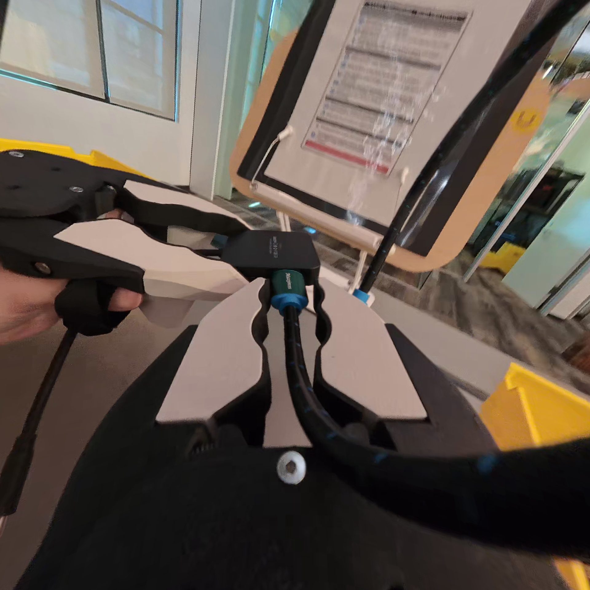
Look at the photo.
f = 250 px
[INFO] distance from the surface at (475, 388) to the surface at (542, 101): 33.4 centimeters
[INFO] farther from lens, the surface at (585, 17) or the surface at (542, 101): The surface at (585, 17)
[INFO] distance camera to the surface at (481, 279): 377.6 centimeters
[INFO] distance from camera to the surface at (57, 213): 12.6 centimeters
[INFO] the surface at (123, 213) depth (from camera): 16.9 centimeters
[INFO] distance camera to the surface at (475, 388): 34.1 centimeters
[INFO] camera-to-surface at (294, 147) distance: 33.7 centimeters
